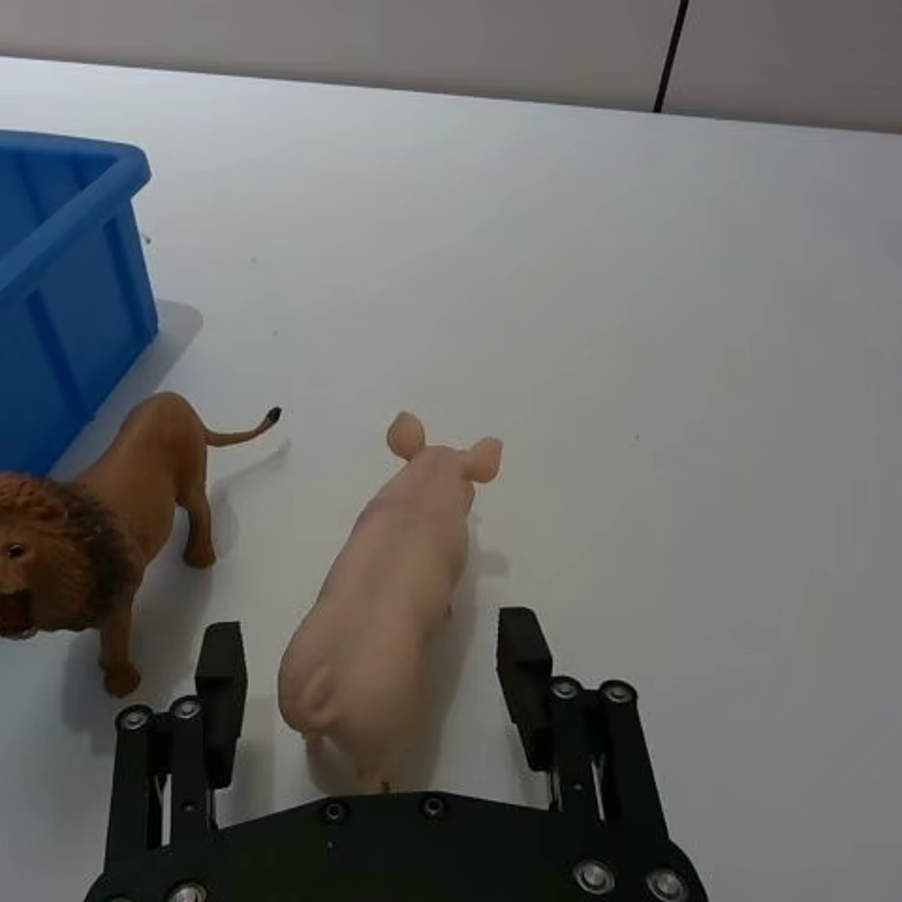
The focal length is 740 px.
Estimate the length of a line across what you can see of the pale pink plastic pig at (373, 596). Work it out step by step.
Real size ≈ 2.9 cm
Edge pixels: (325, 582), (444, 618)
Apparent size = √((444 - 325)² + (618 - 582)²) = 124 px
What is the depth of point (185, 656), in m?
0.200
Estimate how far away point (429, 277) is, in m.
0.322
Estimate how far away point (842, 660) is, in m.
0.193
